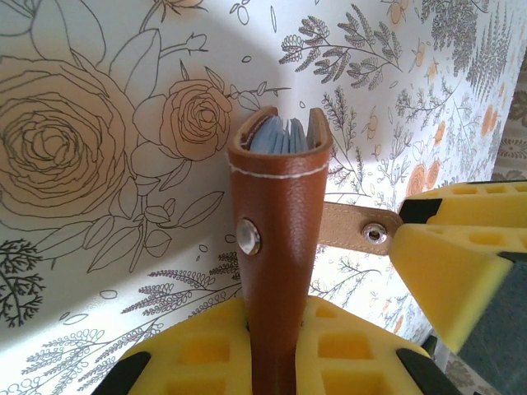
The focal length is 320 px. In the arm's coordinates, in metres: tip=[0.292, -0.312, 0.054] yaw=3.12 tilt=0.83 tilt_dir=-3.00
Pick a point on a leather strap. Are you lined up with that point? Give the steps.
Leather strap: pixel (349, 226)
Where the gripper would land, going straight down: (196, 269)
Offset right in the picture ≈ 0.044 m
Offset up in the picture ≈ 0.013 m
Picture right, in the arm's axes = (cos(yaw), sin(yaw)) = (cos(3.12), sin(3.12)) = (-1.000, 0.022)
Picture up, in the arm's axes = (-sin(yaw), cos(yaw)) = (-0.022, -1.000)
Move = offset right × picture right + offset up × picture up = 0.044 × (-1.000, 0.022) + 0.013 × (-0.022, -1.000) = (-0.044, -0.012) m
Goal = tip + move = (0.292, -0.312) + (-0.044, -0.012) = (0.248, -0.324) m
Distance to move = √((-0.044)² + (-0.012)²) = 0.046 m
Lined up (within 0.02 m)? 0.046 ≥ 0.02, so no
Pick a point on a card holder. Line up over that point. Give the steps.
Card holder: pixel (277, 206)
Where the gripper would land, going straight down: (196, 269)
Offset right in the picture ≈ -0.019 m (measured parallel to the ground, though from here the point appears right of the landing spot)
Offset up in the picture ≈ 0.045 m
Picture right, in the arm's axes = (cos(yaw), sin(yaw)) = (cos(3.12), sin(3.12)) = (-1.000, 0.022)
Picture up, in the arm's axes = (-sin(yaw), cos(yaw)) = (-0.022, -1.000)
Move = offset right × picture right + offset up × picture up = -0.019 × (-1.000, 0.022) + 0.045 × (-0.022, -1.000) = (0.018, -0.045) m
Goal = tip + move = (0.292, -0.312) + (0.018, -0.045) = (0.310, -0.357) m
Distance to move = √(0.018² + (-0.045)²) = 0.048 m
Lined up to begin with (within 0.02 m)? 0.048 ≥ 0.02, so no
